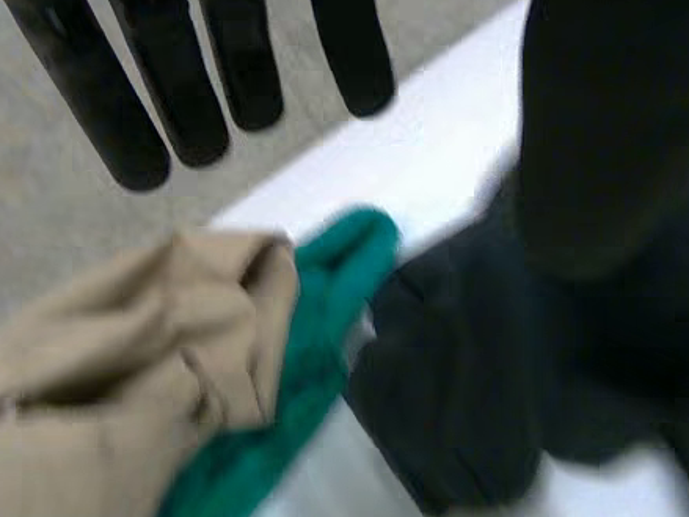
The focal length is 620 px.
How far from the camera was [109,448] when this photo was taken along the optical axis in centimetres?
23.4

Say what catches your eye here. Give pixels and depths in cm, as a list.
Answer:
- beige cloth (58, 381): 28.4 cm

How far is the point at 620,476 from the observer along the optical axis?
0.25m

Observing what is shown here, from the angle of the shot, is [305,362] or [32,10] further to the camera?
[305,362]

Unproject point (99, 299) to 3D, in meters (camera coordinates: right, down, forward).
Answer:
(-0.141, 0.023, 0.352)

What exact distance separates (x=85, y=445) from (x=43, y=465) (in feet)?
0.05

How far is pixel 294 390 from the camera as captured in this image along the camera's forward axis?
0.32 metres

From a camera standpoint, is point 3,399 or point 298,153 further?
point 298,153

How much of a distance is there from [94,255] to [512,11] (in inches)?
21.97

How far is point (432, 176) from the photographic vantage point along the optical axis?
509 mm

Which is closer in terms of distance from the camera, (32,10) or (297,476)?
(32,10)

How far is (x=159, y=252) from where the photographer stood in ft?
1.22

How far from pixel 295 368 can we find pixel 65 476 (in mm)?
127

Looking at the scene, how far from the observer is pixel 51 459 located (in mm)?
224

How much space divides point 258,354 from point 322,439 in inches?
2.19

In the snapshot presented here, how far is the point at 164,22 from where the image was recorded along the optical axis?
0.12 meters

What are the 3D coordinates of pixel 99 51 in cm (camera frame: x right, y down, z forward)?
(-4.8, -4.0, 11.6)

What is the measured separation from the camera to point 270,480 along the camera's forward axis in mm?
299
